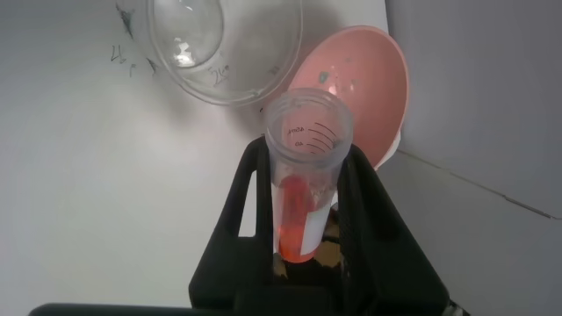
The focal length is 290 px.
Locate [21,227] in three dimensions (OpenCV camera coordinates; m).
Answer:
(-0.197, 0.051, 0.216)

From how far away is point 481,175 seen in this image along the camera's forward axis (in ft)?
1.131

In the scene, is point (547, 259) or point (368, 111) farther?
point (547, 259)

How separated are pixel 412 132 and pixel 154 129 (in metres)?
0.337

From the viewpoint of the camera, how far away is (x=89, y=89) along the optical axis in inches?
8.03

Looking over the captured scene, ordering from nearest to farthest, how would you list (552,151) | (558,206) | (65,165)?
1. (65,165)
2. (552,151)
3. (558,206)

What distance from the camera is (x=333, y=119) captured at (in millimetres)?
119

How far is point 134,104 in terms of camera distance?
223mm

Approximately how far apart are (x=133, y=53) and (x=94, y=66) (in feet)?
0.091

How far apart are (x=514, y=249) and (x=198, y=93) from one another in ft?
1.424

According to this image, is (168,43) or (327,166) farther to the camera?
(168,43)

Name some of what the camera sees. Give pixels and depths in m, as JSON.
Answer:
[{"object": "red-pigment test tube", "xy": [303, 189], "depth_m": 0.117}]

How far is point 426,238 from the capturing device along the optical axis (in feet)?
1.760

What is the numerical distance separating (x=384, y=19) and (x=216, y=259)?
338 millimetres

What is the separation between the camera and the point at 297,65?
210mm

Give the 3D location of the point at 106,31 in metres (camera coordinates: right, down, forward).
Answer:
(-0.120, -0.090, 0.196)

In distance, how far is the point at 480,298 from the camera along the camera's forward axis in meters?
0.497

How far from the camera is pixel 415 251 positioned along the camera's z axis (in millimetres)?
75
